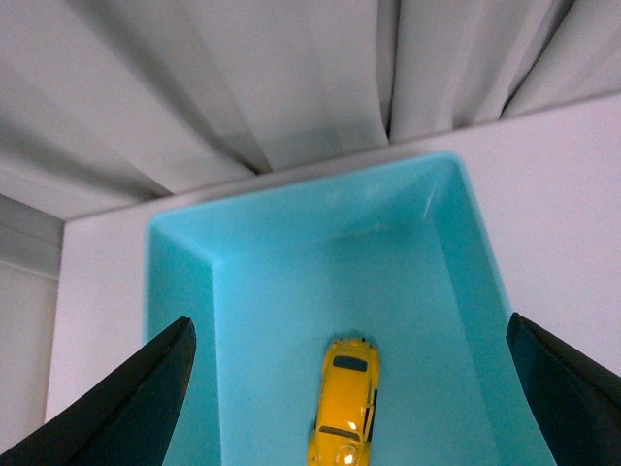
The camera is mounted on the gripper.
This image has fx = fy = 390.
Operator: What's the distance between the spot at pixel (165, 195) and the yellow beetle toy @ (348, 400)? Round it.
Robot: ~29cm
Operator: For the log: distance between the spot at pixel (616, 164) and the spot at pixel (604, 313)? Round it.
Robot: ~14cm
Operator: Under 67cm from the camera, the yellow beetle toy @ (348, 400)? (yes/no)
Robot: yes
